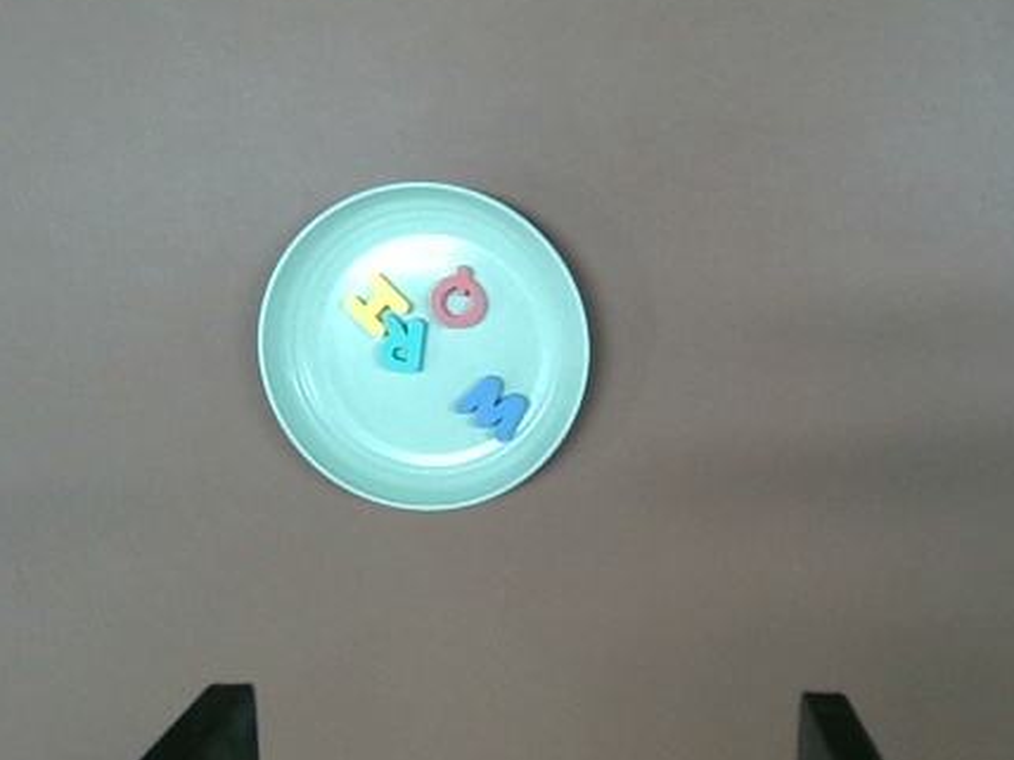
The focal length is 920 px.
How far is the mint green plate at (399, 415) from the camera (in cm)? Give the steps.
Real size: about 20.0 cm
Edges: (259, 346), (588, 346)
Apparent size = 588 - 259 = 329 px
Distance from the camera = focal length * real size / apparent size = 920 * 20.0 / 329 = 55.9 cm
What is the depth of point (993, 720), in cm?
62.8
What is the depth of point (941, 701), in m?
0.625
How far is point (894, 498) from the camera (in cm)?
60.1
